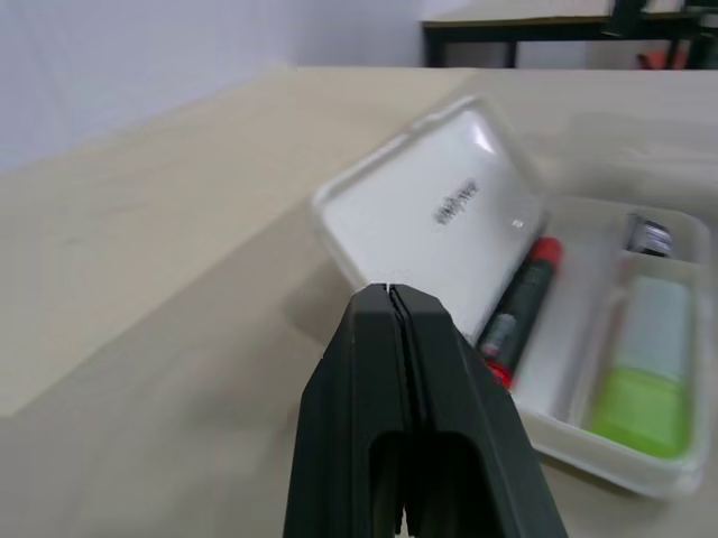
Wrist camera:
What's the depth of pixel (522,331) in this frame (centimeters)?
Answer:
Looks like 19.5 cm.
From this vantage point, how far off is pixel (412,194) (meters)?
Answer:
Close to 0.200 m.
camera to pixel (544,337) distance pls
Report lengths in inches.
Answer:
I'd say 8.0 in.
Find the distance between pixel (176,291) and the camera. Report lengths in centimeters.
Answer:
Depth: 27.9 cm.
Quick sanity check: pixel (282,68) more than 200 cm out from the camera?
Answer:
no
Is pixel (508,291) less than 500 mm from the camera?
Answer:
yes
